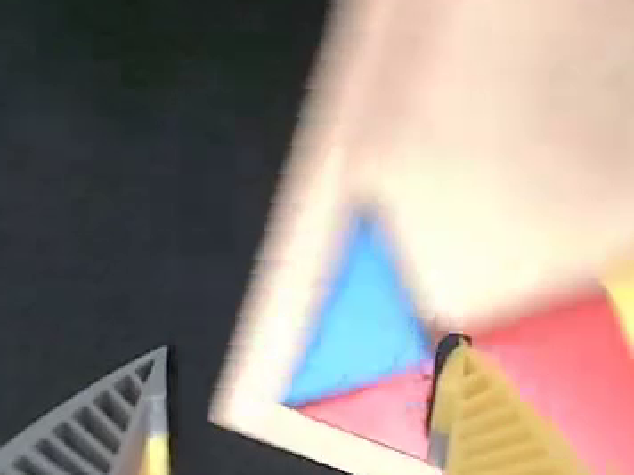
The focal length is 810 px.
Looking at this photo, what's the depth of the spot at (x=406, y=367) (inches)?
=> 6.9 in
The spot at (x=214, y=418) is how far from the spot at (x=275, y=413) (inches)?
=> 0.6 in
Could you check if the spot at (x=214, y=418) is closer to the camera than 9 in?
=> Yes
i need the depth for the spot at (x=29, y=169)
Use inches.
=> 6.4 in
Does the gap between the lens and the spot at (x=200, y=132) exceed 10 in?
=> No
